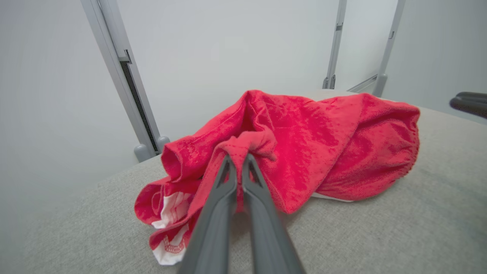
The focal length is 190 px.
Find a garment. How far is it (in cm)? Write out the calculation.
Location: (333, 145)
Edge pixels: (252, 90), (294, 211)
Apparent span = √((294 - 252)² + (211 - 90)²) = 128 px
Actual span ≈ 11.2 cm
Depth = focal length · actual span / apparent span = 190 · 11.2 / 128 = 16.6 cm
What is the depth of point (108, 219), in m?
0.198
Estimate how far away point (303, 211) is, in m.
0.199
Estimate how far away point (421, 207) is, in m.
0.205
